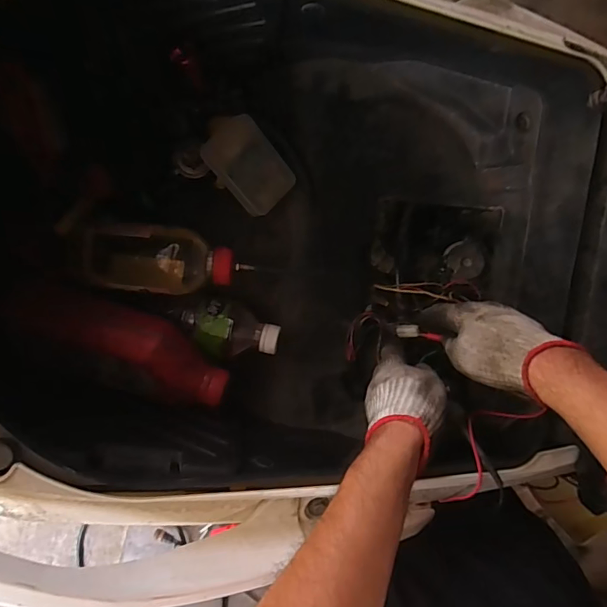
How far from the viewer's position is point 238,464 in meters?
0.411

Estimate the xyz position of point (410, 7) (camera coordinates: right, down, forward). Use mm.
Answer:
(87, -241, 365)

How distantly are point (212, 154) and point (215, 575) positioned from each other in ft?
1.294

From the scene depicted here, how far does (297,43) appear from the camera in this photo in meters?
0.484

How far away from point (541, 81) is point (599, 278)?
232mm

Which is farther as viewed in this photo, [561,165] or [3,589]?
[561,165]

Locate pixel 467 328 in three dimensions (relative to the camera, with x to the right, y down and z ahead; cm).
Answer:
(15.4, 2.4, 42.3)

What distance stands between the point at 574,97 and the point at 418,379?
352 mm

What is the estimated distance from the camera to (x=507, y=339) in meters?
0.394

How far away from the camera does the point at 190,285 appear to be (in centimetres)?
49.4

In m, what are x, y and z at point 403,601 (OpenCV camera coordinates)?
(0.099, 0.295, 0.443)

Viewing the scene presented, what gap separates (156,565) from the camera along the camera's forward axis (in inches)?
13.43

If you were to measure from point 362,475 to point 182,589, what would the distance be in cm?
15.9

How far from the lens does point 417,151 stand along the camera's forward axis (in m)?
0.555

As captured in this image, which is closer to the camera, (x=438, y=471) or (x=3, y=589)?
(x=3, y=589)

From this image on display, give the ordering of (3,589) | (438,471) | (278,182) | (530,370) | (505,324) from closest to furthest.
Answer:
(3,589)
(530,370)
(505,324)
(438,471)
(278,182)

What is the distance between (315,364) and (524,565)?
324mm

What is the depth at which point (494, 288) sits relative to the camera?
58.3cm

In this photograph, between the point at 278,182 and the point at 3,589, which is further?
the point at 278,182

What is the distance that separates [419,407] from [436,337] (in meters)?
0.134

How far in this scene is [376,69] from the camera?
0.518 metres

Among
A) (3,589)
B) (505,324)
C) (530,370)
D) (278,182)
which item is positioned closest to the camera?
(3,589)

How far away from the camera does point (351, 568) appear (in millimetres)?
292
